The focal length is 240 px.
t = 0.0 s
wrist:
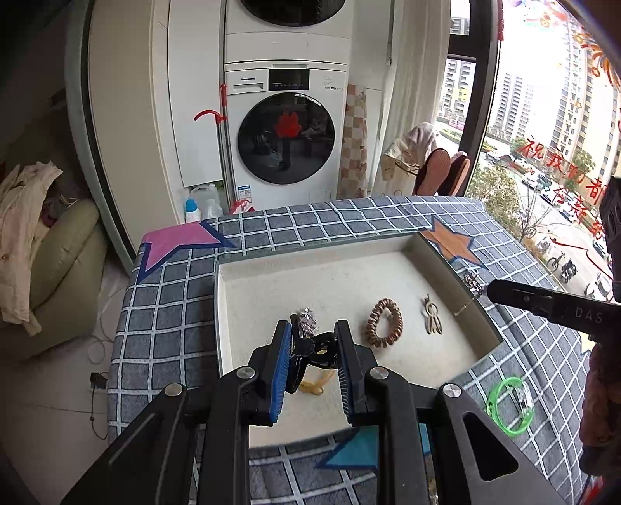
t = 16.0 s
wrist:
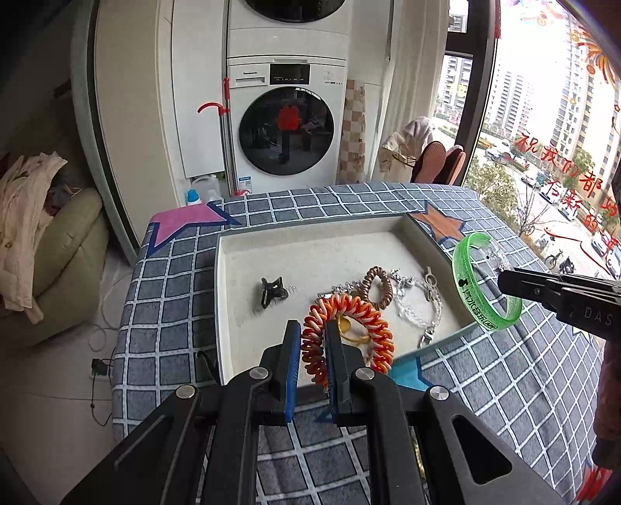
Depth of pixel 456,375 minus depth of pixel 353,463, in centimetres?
6
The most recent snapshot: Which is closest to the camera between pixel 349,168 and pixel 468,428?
pixel 468,428
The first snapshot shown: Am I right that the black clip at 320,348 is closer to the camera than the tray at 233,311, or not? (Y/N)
Y
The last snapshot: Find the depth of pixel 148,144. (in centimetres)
65
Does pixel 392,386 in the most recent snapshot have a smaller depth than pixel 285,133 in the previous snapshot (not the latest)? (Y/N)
Y
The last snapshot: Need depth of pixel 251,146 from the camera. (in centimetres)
107
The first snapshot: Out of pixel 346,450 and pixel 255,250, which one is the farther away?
pixel 255,250
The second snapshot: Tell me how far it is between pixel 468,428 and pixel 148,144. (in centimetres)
102
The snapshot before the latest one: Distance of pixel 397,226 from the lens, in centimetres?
41
